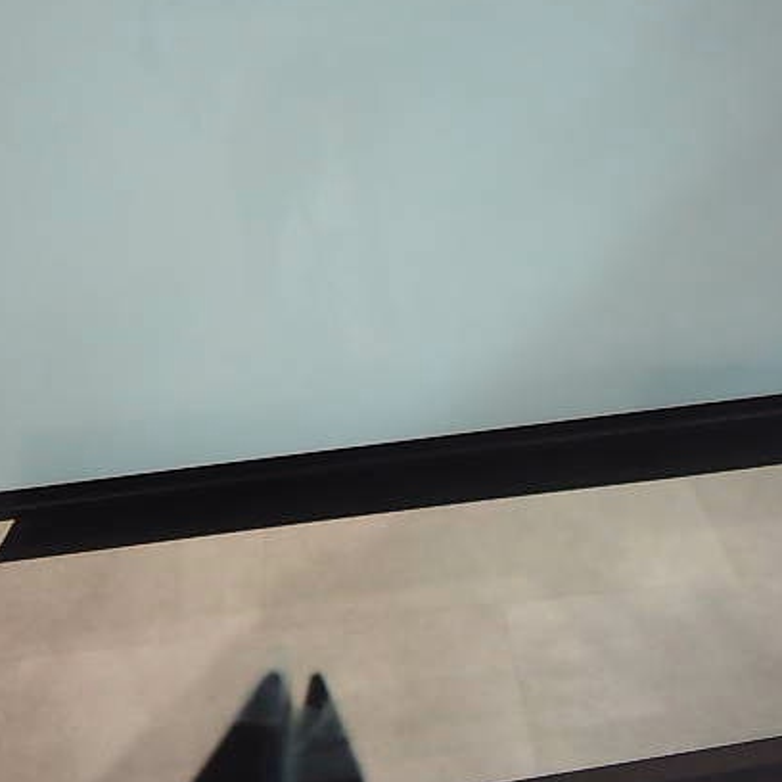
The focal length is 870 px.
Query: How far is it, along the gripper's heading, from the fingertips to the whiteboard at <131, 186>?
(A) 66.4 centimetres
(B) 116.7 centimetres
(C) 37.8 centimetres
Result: C
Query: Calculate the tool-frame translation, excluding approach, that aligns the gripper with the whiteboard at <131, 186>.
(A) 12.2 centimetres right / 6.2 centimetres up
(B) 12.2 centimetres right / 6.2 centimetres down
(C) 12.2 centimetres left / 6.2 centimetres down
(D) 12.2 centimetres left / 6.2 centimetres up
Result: C
